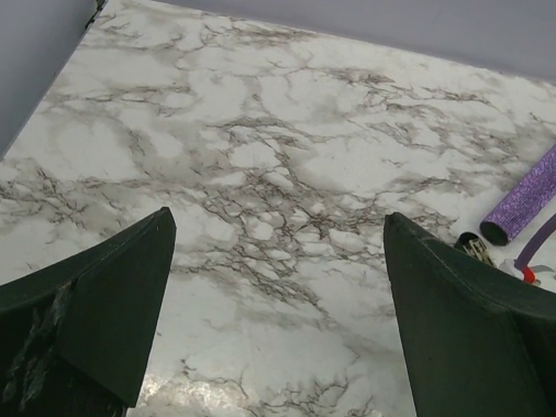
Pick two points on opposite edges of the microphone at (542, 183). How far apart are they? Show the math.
Real span ≈ 3.8 cm
Endpoints: (529, 171), (554, 194)
Span in the image = sqrt((554 - 529)^2 + (194 - 171)^2) = 34 px
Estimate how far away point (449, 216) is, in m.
0.500
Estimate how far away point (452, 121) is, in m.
0.591
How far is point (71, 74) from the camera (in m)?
0.546
